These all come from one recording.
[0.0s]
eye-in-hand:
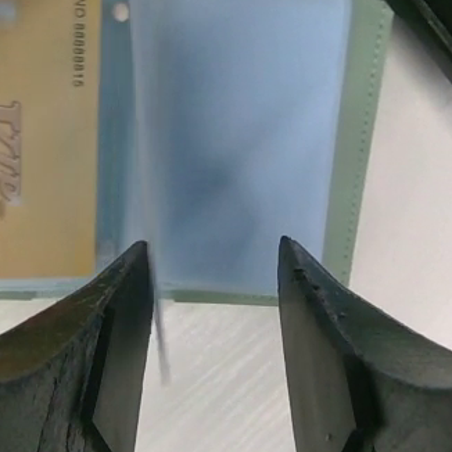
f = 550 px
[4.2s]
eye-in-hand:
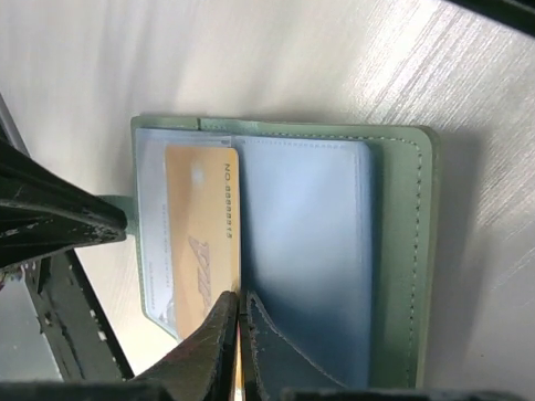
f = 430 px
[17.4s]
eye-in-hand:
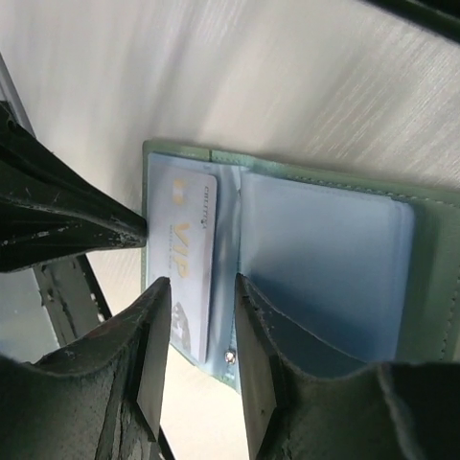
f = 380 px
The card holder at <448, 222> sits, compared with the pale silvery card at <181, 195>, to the right in the photo.
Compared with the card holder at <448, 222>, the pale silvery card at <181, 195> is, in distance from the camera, farther.
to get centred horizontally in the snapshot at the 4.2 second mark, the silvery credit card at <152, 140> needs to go right.
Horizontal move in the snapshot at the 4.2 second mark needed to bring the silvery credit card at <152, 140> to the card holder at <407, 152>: right.
